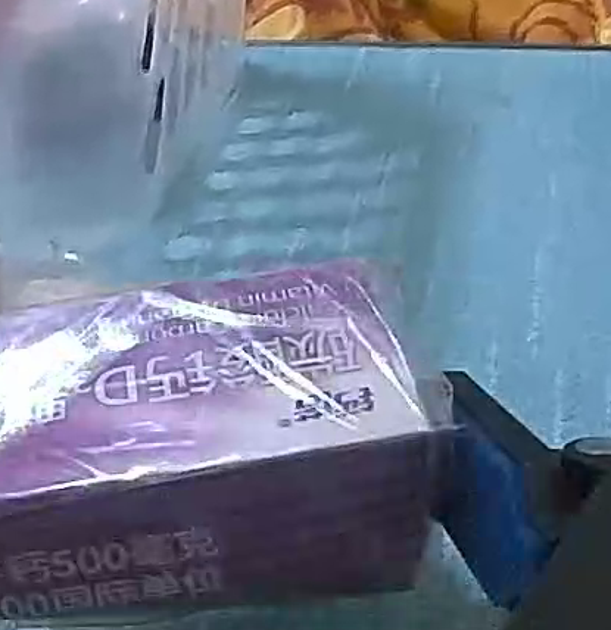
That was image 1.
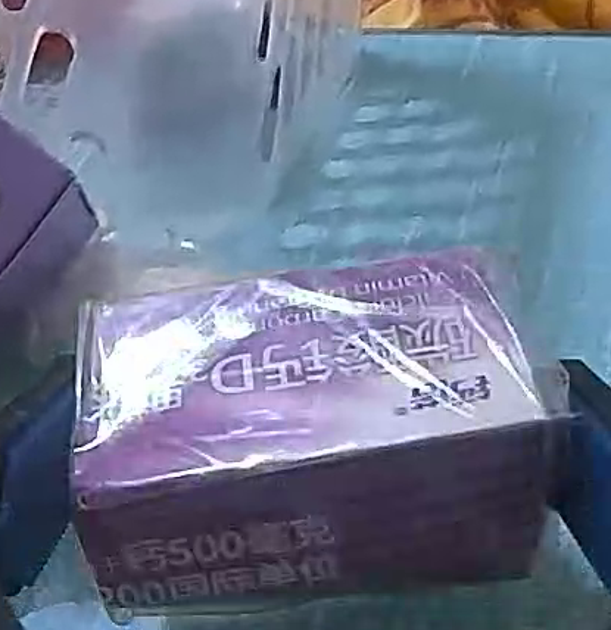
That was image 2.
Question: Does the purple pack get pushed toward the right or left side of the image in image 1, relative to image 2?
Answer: left

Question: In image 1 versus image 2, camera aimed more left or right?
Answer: right

